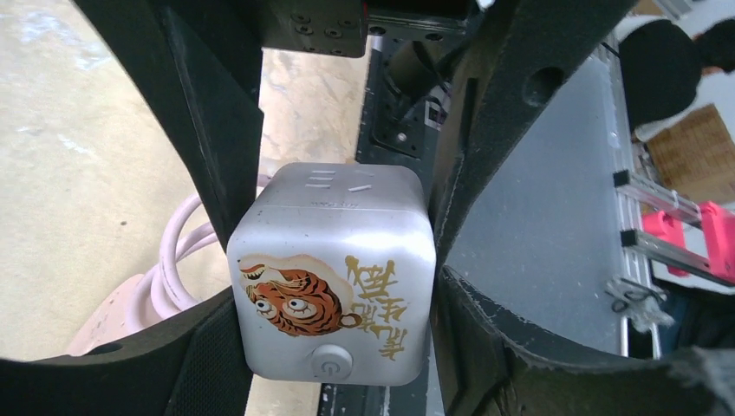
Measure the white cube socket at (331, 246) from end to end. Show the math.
True size ≈ 7.0 cm
Edge pixels: (325, 382), (335, 163)
Size in the image = sqrt((335 - 325)^2 + (382 - 163)^2) = 219 px
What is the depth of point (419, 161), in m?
0.446
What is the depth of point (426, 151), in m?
0.456
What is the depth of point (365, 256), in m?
0.095
